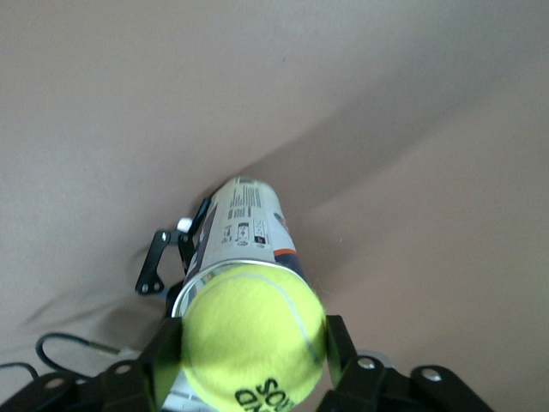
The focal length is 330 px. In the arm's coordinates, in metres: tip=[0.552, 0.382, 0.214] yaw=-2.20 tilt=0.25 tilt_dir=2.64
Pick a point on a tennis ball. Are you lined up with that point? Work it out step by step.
Tennis ball: pixel (253, 339)
Spot straight below the gripper: (254, 328)
Gap right in the image ~ 0.001 m
Gap up in the image ~ 0.021 m, ignoring height (the point only appears below the landing spot because of the viewpoint)
Image right, in the arm's axes = (cos(yaw), sin(yaw)) = (cos(-2.20), sin(-2.20)) = (-0.589, -0.808)
Image up, in the arm's axes = (-sin(yaw), cos(yaw)) = (0.808, -0.589)
Move = gap right * image right + gap up * image up = 0.001 * (-0.589, -0.808) + 0.021 * (0.808, -0.589) = (0.016, -0.013) m
Target = tip + move = (0.552, 0.382) + (0.016, -0.013) = (0.568, 0.369) m
Distance to move = sqrt(0.016**2 + (-0.013)**2) = 0.021 m
Lined up (within 0.02 m)? 0.021 >= 0.02, so no
